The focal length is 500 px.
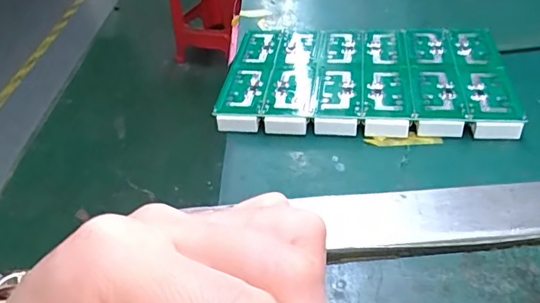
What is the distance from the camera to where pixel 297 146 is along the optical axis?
0.887 ft

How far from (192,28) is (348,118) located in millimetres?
2155

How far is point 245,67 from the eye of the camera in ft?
1.017

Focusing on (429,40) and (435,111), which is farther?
(429,40)

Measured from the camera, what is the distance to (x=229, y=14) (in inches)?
84.50

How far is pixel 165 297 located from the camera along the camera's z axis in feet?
0.344

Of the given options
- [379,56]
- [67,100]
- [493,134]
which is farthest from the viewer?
[67,100]

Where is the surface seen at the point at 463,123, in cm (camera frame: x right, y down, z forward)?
(10.0, -1.4, 25.5)

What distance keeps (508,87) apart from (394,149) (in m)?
0.080

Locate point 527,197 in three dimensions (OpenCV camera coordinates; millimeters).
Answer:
(111, 20, 215)

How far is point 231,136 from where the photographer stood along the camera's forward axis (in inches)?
10.83

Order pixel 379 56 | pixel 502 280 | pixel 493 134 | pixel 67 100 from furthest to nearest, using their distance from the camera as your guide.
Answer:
pixel 67 100
pixel 379 56
pixel 493 134
pixel 502 280

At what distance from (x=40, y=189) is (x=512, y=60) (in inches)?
62.51

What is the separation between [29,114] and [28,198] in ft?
1.576

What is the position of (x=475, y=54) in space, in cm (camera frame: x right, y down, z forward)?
(12.7, -6.0, 30.7)

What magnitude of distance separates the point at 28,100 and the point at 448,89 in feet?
6.789

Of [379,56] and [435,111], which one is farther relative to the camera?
[379,56]

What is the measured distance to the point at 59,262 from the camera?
0.117 metres

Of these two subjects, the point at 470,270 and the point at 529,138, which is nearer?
the point at 470,270

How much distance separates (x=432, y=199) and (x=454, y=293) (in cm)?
4.6

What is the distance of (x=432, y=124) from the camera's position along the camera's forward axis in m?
0.255

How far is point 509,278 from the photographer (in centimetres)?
19.0

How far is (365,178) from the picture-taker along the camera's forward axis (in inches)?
9.80
